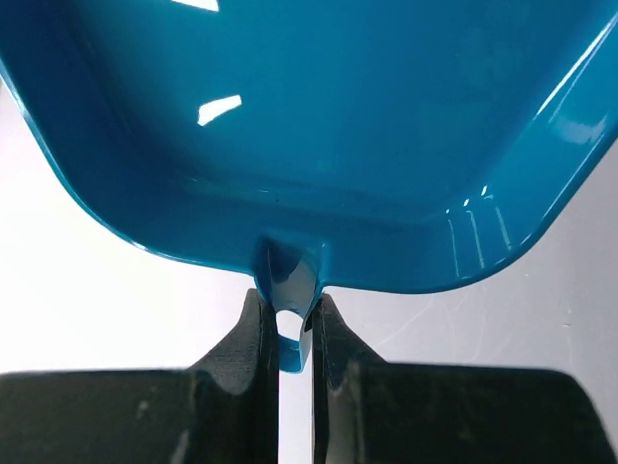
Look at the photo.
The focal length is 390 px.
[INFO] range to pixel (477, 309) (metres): 0.437
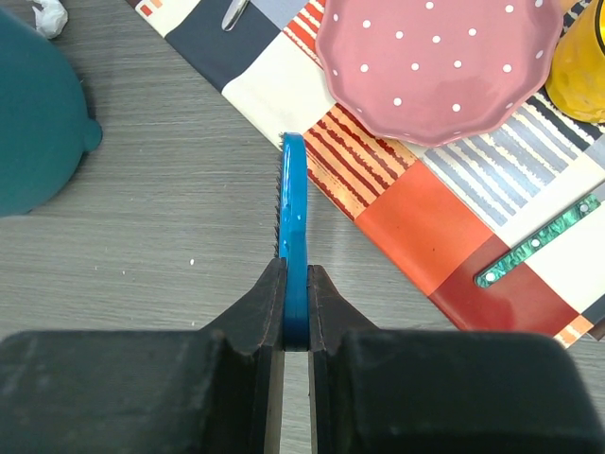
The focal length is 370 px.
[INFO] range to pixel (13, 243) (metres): 0.419
